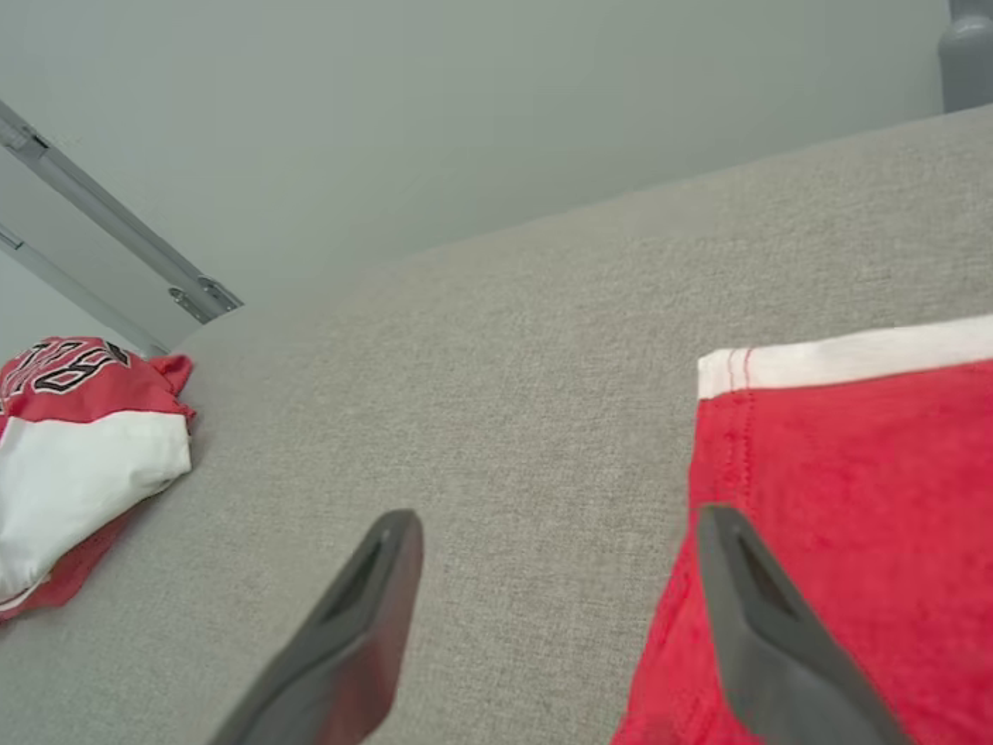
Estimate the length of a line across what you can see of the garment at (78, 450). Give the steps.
Actual span: about 18.4 cm
Edges: (46, 606), (101, 339)
Apparent span = sqrt((101 - 46)^2 + (606 - 339)^2) = 273 px
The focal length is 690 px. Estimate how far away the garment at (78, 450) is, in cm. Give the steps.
Depth = focal length * actual span / apparent span = 690 * 18.4 / 273 = 46.5 cm
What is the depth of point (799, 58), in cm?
54.3
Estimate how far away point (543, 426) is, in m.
0.279
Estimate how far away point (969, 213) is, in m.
0.238
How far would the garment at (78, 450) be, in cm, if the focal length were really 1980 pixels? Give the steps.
Depth = focal length * actual span / apparent span = 1980 * 18.4 / 273 = 133.5 cm
